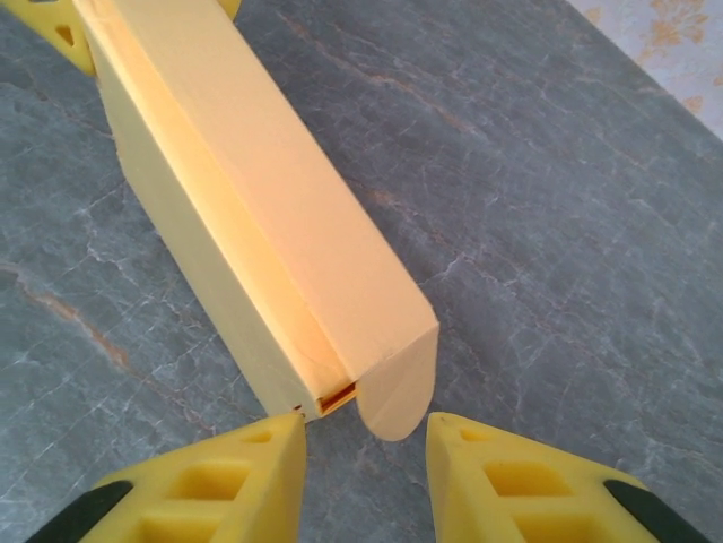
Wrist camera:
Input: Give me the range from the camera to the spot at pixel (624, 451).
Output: 9.2 inches
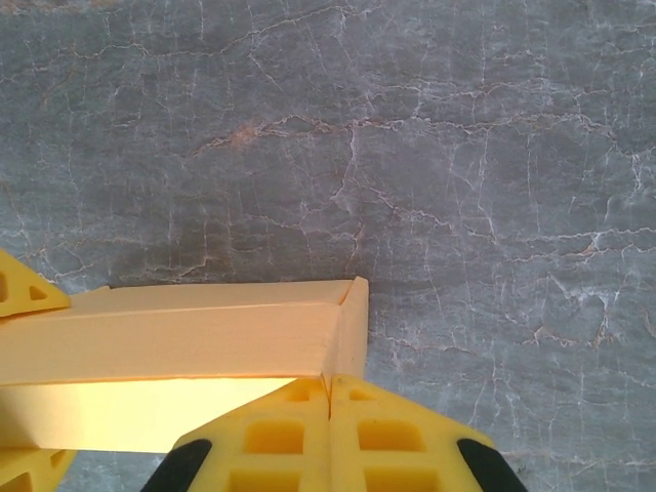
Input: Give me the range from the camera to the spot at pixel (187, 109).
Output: 9.0 inches
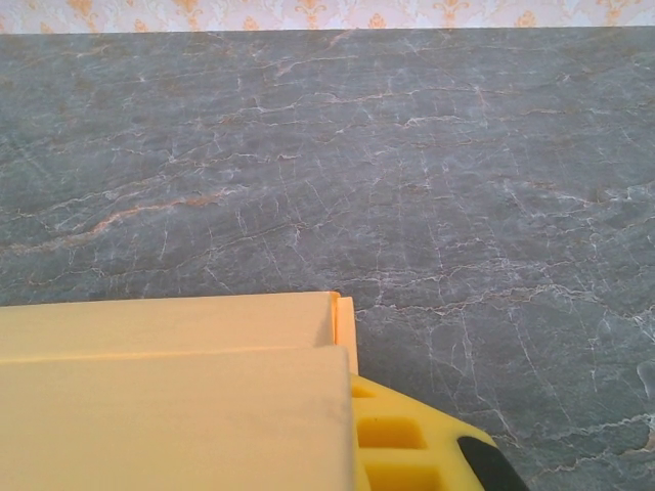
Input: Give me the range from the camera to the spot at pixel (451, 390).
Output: 6.5 inches
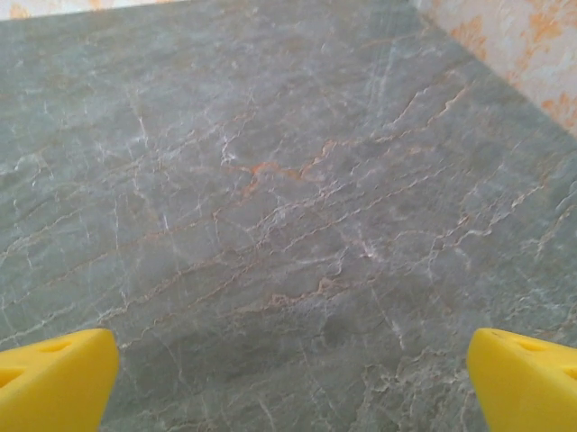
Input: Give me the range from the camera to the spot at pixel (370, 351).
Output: 5.7 inches
